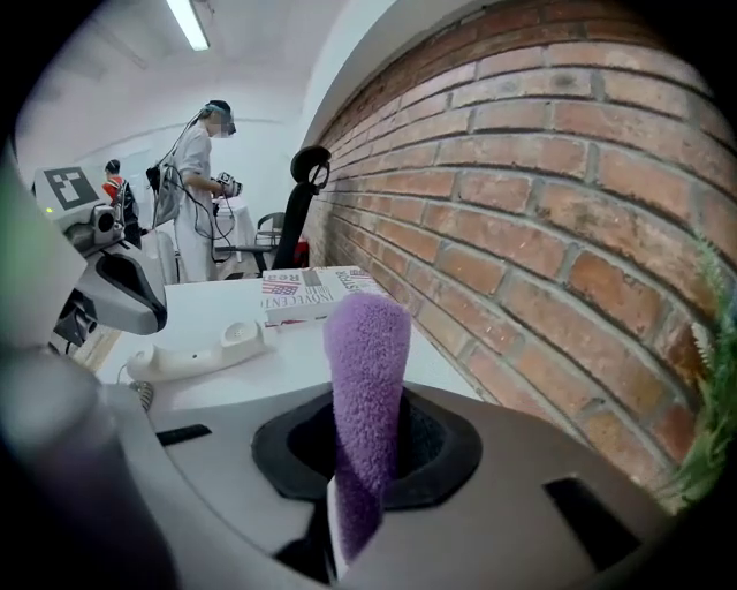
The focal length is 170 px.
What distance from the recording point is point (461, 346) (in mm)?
258

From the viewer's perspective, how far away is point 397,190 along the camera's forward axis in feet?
1.22

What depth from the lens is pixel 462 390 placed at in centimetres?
22.8

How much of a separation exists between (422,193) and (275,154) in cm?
310.0

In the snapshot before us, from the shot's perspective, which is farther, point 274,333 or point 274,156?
point 274,156

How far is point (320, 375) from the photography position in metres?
0.22

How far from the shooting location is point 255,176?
2152mm

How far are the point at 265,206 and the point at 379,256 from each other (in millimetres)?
2953

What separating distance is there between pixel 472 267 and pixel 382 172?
1.207 ft

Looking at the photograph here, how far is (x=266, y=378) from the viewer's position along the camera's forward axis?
194 mm

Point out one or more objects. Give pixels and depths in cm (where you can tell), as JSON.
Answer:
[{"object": "cloth", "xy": [365, 382], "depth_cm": 6.3}, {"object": "person", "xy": [203, 172]}, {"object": "handset", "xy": [195, 350]}]

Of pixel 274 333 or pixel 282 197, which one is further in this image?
pixel 282 197

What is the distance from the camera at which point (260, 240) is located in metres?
2.58

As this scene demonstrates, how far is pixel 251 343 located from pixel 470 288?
1.036ft

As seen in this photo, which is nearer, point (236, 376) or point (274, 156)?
point (236, 376)

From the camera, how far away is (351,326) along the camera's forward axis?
0.07 m

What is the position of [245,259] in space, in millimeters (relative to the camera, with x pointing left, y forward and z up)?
(1953, 2355, 538)

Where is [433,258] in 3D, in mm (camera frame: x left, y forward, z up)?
(-113, 301, 64)
